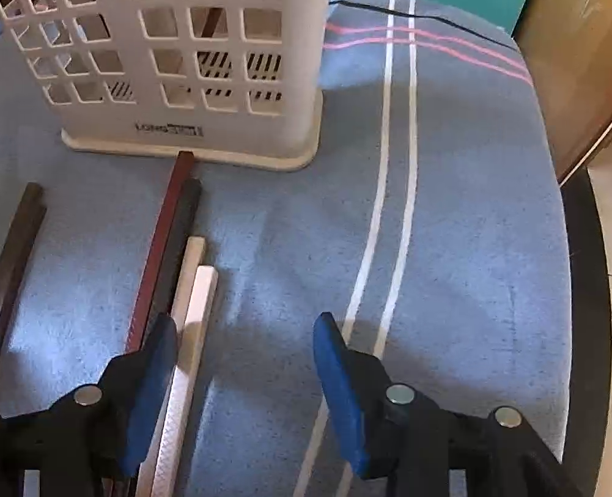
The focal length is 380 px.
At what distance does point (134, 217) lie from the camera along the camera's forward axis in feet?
0.485

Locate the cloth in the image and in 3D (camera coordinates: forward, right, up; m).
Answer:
(466, 211), at (0.154, 0.070, 0.015)

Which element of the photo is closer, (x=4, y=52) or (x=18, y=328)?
(x=18, y=328)

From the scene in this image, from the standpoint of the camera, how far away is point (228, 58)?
11.8 cm

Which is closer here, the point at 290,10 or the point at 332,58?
the point at 290,10

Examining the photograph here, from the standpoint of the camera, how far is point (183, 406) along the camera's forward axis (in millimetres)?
114

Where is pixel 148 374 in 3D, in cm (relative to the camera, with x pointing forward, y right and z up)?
(8.6, -3.9, -3.3)

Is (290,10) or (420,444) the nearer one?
(420,444)

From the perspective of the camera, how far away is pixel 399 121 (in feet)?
0.571

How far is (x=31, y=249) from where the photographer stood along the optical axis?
13.5 cm

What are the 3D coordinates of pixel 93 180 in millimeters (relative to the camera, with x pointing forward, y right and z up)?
(154, -99, 31)

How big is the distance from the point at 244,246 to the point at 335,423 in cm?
7.9

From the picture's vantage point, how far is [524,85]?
19.1 cm

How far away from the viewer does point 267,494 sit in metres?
0.105

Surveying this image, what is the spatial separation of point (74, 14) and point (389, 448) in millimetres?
160

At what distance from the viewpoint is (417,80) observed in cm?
18.3

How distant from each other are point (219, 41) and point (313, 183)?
73 millimetres

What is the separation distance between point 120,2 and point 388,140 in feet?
0.422
